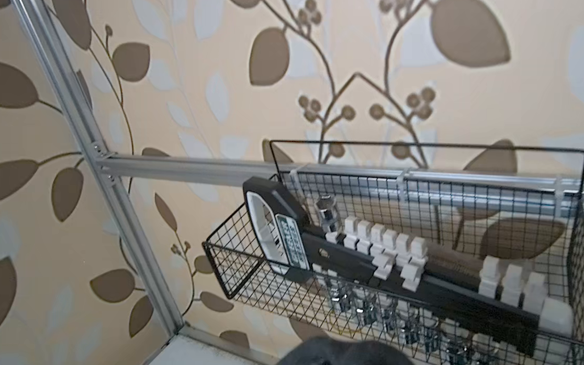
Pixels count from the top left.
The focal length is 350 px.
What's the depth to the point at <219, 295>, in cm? 80.9
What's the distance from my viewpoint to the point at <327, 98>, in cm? 44.8
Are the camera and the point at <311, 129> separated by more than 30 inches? no
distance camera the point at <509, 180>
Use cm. 34.4
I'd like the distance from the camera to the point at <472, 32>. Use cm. 31.9
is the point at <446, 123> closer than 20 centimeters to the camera no
